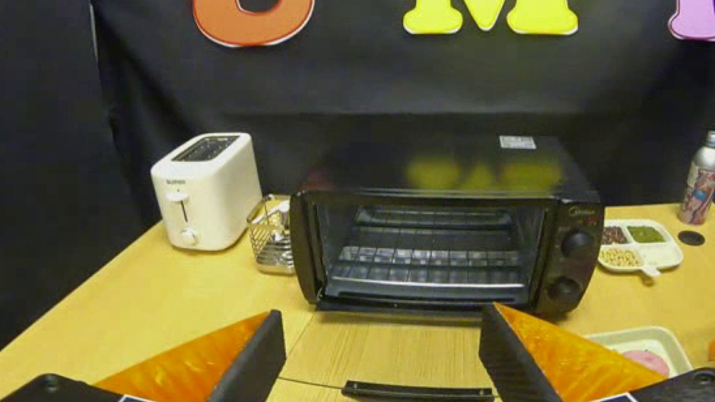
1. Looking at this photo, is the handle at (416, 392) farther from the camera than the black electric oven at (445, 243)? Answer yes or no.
No.
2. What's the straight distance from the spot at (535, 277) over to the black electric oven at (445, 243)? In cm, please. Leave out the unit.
15.5
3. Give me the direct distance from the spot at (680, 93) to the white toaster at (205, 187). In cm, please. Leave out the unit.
90.6
